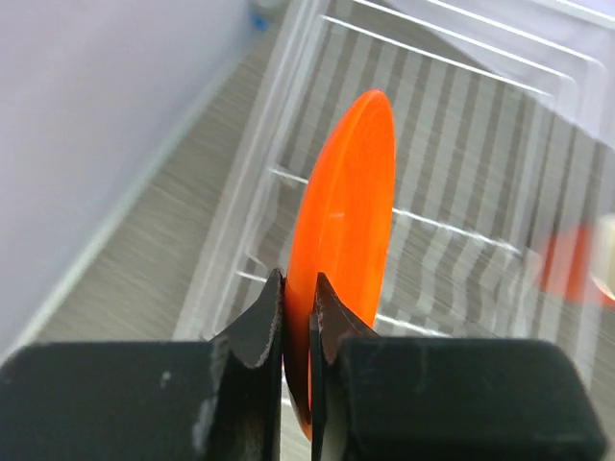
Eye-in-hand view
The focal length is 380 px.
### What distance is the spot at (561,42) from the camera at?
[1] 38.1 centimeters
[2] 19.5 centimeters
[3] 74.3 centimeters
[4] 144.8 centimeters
1

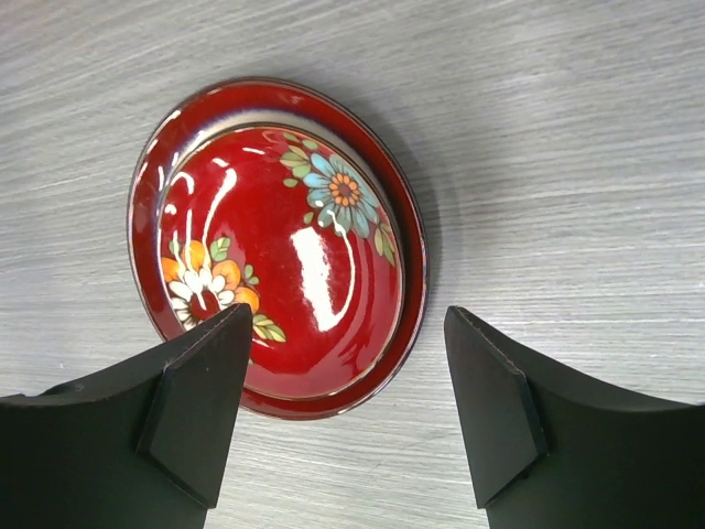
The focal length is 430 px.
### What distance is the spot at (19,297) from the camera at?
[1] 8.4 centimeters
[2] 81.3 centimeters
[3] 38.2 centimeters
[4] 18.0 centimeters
3

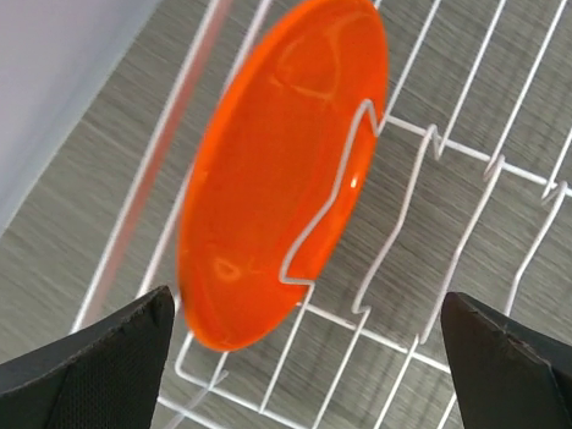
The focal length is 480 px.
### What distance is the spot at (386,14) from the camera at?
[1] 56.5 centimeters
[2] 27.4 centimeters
2

